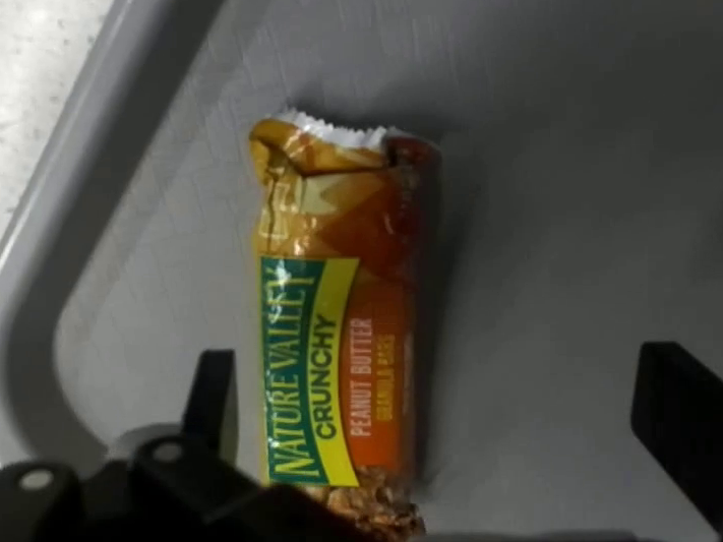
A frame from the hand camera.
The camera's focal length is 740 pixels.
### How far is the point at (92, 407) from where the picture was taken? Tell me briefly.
8.6 in, roughly.

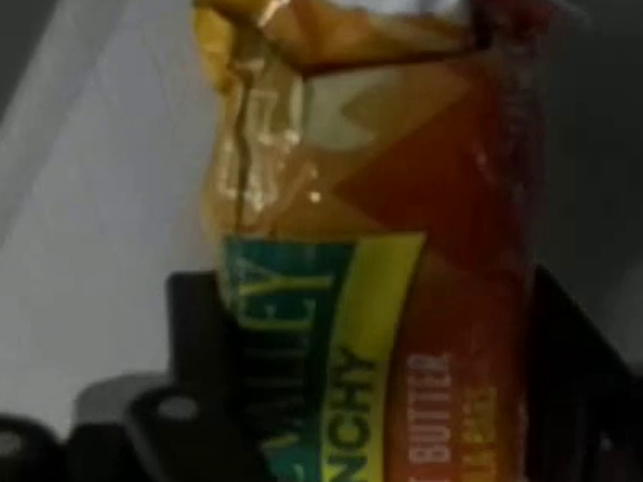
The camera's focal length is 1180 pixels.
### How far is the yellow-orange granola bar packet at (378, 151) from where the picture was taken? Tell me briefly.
5.7 in, roughly.

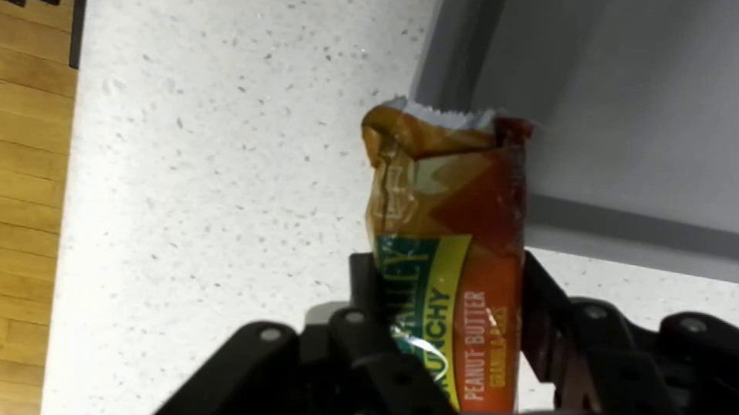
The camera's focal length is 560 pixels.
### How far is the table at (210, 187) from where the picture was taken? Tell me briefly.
9.5 in, roughly.

